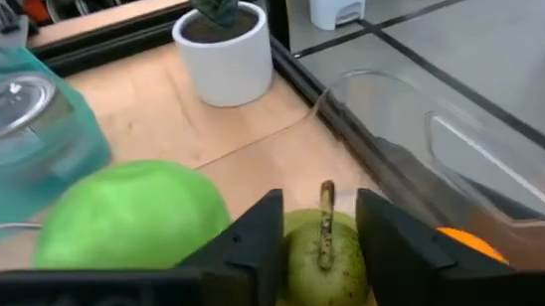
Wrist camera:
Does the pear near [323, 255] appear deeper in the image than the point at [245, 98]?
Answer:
No.
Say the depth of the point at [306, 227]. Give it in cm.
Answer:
9.1 centimeters.
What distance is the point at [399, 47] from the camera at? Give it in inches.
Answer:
71.3 inches.
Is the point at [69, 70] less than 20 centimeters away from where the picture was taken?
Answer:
No.
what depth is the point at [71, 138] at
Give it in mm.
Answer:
278 millimeters.
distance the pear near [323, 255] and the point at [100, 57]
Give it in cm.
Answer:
45.8 centimeters.
